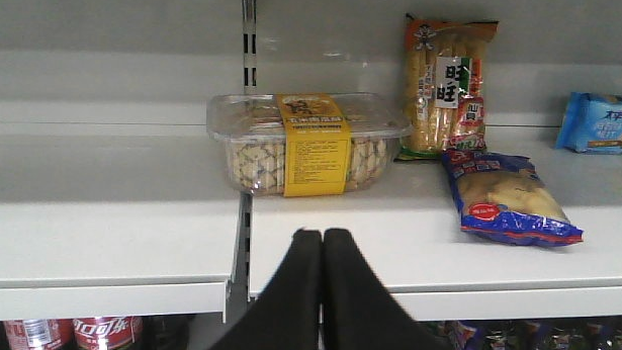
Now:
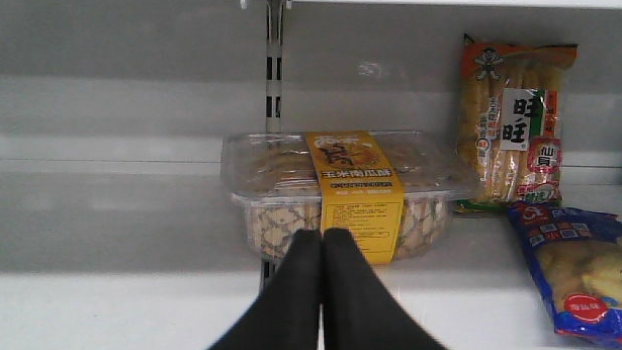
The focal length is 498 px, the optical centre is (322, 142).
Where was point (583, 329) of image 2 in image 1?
[480, 225]
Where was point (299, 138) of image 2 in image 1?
[271, 97]
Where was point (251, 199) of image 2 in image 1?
[230, 137]
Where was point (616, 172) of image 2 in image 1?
[537, 130]
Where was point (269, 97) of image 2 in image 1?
[246, 68]
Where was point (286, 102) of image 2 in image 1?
[261, 73]
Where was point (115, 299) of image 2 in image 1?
[124, 218]
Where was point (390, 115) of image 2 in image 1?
[348, 83]
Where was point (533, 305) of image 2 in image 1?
[452, 219]
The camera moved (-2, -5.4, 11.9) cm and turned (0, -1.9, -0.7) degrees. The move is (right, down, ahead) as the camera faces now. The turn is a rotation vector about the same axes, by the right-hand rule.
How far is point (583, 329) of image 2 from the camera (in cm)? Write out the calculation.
In image 1: (480, 225)
Lens distortion: small
Without the rotation = (480, 225) rotated by (0, 1.9, 0.7) degrees = (497, 228)
Parallax in y = 228 − 329 = -101 px
Pixels from centre = 228 − 142 = 86 px
Depth = (focal length × move down − pixels from centre × move ahead) / parallax = (498 × (-5.4) − 86 × 11.9) / (-101) = (-2689.2 − 1023.4) / (-101) = -3712.6 / (-101) = 36.8 cm
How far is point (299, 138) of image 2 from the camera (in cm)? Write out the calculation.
In image 1: (271, 97)
Lens distortion: small
Without the rotation = (271, 97) rotated by (0, 1.9, 0.7) degrees = (288, 97)
Parallax in y = 97 − 138 = -41 px
Pixels from centre = 97 − 142 = -45 px
Depth = (focal length × move down − pixels from centre × move ahead) / parallax = (498 × (-5.4) − (-45) × 11.9) / (-41) = (-2689.2 − (-535.5)) / (-41) = -2153.7 / (-41) = 52.5 cm
